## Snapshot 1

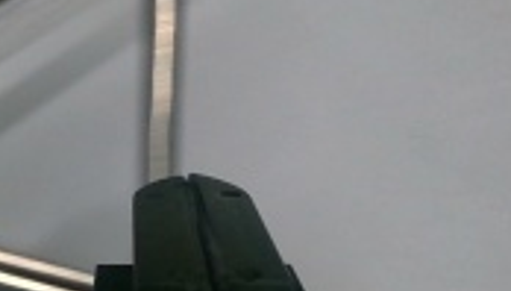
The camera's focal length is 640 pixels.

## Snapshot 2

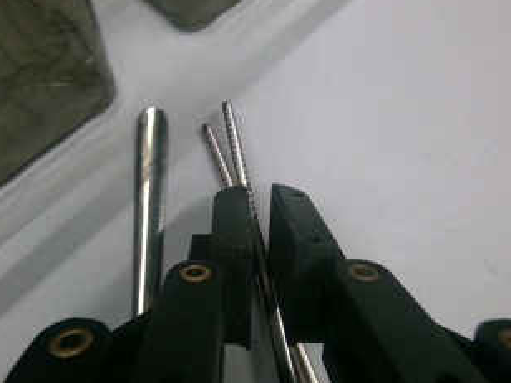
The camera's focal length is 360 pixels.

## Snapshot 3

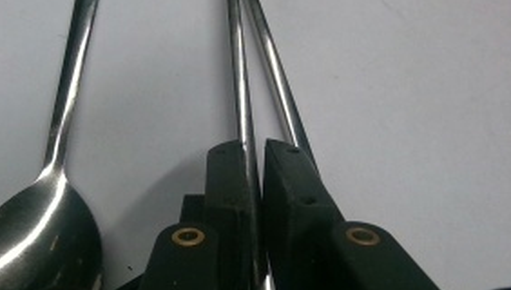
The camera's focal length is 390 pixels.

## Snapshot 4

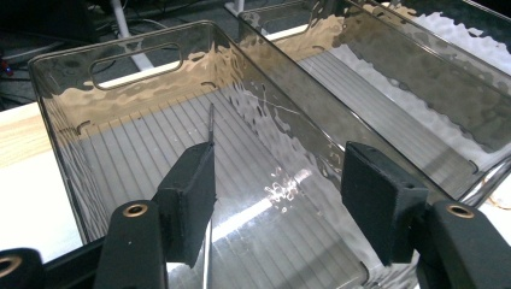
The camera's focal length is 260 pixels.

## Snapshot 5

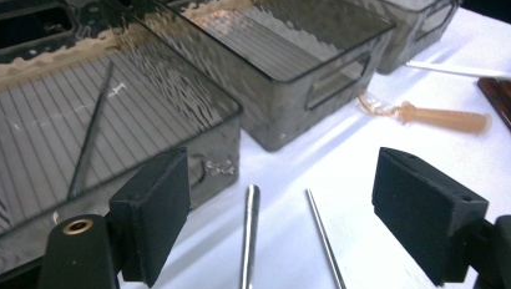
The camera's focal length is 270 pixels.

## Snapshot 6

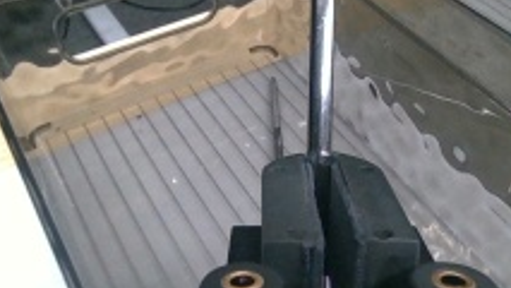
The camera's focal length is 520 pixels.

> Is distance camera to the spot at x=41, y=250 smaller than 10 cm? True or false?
False
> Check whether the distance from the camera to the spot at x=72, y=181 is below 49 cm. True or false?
True
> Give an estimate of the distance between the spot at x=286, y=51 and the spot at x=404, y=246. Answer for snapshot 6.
24.2 cm
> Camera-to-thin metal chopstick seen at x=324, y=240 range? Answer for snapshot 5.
19.3 cm
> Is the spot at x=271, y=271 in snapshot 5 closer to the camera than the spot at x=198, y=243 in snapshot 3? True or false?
False
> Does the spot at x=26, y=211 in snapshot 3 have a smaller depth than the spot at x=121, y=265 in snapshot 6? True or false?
True
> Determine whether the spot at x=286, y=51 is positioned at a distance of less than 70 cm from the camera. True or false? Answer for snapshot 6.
True
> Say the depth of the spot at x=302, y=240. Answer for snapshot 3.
7.7 cm
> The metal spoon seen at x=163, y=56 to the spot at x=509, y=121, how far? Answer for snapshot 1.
9.3 cm
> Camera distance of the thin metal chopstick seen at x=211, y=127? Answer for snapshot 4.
26.7 cm
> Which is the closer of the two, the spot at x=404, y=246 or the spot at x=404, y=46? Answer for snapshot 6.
The spot at x=404, y=246
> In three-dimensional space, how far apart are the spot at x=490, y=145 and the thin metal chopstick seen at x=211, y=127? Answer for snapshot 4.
28.0 cm
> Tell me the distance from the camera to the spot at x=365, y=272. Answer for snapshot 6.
7.7 cm
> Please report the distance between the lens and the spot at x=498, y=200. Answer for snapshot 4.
25.6 cm
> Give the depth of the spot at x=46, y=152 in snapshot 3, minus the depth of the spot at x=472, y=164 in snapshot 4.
-17.4 cm
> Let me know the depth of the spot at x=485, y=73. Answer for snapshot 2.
15.1 cm
